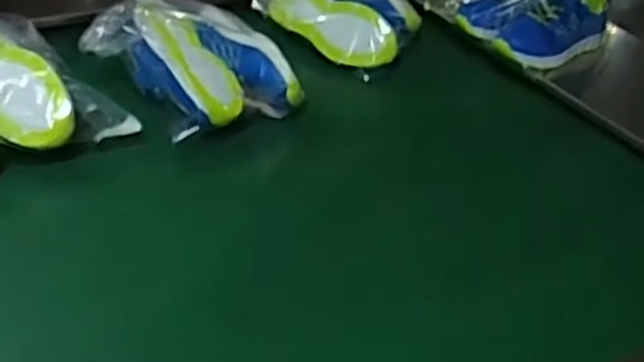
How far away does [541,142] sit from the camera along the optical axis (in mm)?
821

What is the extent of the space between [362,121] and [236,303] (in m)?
0.268

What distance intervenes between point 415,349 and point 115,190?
1.218ft

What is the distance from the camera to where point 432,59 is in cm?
103.2

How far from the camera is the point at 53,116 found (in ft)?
2.494

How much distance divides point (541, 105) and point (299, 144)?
302mm

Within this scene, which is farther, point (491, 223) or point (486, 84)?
point (486, 84)

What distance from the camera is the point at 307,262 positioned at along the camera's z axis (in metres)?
0.873

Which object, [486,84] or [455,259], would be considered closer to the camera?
[455,259]

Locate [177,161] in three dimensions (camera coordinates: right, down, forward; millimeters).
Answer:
(-166, -23, 863)

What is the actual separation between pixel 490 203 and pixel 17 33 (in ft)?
1.864

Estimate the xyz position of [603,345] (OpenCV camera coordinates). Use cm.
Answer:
(26.9, 15.7, 69.6)

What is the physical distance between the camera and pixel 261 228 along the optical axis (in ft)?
2.883

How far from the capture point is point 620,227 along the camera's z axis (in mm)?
722

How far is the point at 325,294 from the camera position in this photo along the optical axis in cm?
86.3

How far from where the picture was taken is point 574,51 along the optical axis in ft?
3.437

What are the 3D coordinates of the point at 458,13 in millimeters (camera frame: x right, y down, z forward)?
(198, -242, 1061)

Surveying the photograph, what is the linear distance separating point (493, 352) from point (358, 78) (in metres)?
0.413

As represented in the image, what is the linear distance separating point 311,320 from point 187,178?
8.53 inches

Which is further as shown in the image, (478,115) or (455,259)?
(478,115)

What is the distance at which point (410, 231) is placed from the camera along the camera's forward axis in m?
0.848
